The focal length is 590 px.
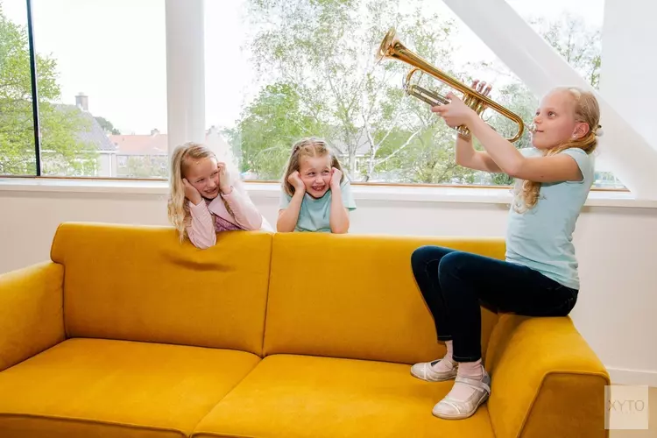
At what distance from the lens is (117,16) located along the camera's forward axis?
3.64m

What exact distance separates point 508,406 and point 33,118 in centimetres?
348

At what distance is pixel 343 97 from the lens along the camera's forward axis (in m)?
3.46

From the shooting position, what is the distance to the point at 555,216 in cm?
190

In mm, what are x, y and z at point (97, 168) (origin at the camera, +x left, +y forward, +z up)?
(1486, 3777, 324)

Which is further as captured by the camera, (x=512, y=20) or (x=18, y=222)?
(x=18, y=222)

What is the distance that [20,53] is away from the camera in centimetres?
377

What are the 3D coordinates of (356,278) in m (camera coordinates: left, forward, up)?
(-0.10, 2.14, -0.22)

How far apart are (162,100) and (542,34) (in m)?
2.30

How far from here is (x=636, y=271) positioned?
2.96 m

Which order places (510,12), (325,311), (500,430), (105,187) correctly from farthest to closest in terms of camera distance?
(105,187), (510,12), (325,311), (500,430)

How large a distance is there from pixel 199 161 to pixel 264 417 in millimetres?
1134

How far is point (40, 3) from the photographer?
3.72 metres

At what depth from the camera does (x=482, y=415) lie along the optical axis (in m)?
1.69

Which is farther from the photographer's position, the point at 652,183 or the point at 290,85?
the point at 290,85

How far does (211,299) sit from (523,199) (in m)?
1.18

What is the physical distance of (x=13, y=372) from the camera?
1.95m

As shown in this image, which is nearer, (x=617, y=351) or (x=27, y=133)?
(x=617, y=351)

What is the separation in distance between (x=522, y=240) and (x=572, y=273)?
19 cm

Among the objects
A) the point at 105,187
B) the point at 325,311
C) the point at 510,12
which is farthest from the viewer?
the point at 105,187

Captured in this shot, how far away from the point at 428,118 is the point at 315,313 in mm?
1696

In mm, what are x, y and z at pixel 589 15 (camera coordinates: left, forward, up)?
(-1448, 3250, 1128)

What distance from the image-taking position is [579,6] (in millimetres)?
3258
